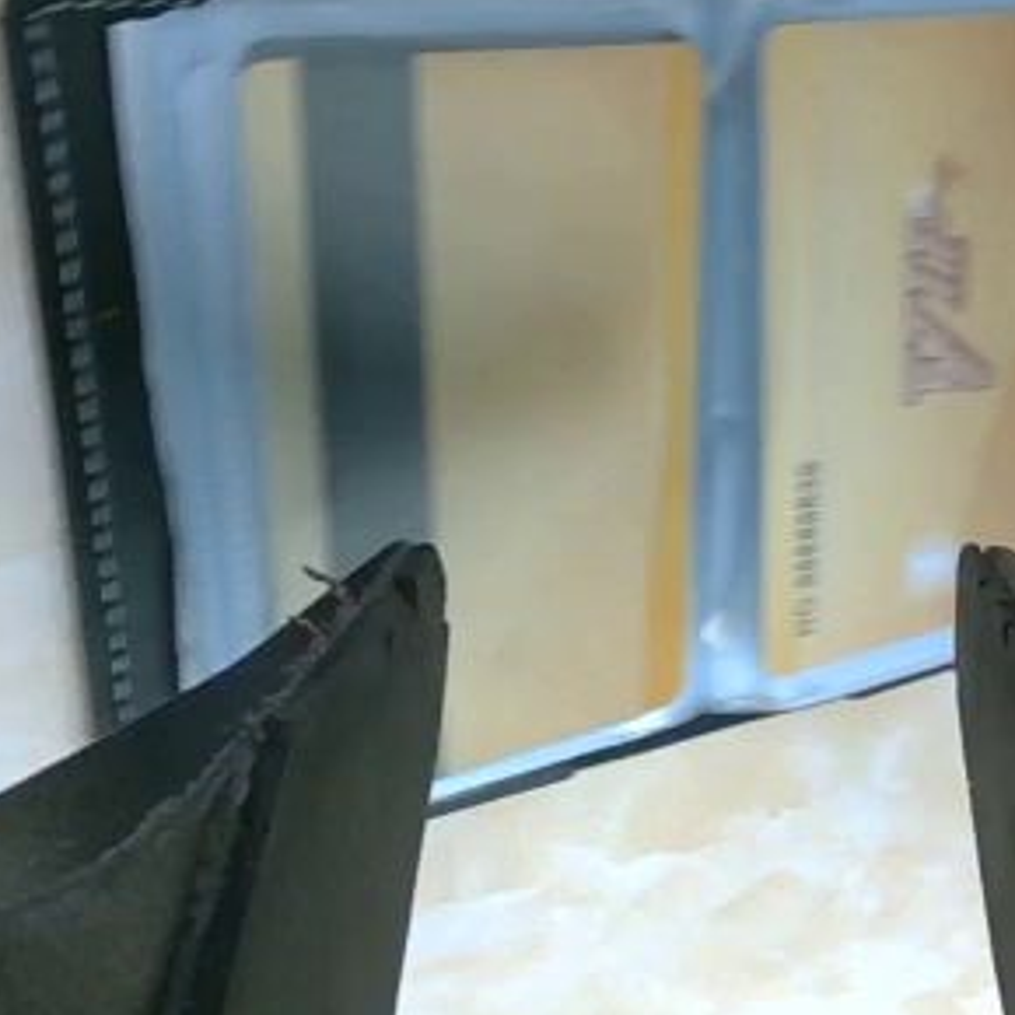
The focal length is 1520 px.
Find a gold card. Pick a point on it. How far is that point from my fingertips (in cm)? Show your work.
Where the fingertips would meet: at (696, 582), depth ≈ 14.9 cm
Gold card: at (925, 106), depth ≈ 19.1 cm
Forward = object depth − fingertip depth = 19.1 − 14.9 = 4.2 cm
Right of the fingertips ≈ 2.9 cm
Down from the fingertips ≈ -5.4 cm
Total distance = √(forward² + right² + down²) = √(4.2² + 2.9² + (-5.4)²) = 7.4 cm
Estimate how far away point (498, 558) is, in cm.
17.8
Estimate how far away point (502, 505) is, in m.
0.176
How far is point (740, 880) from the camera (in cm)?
22.4
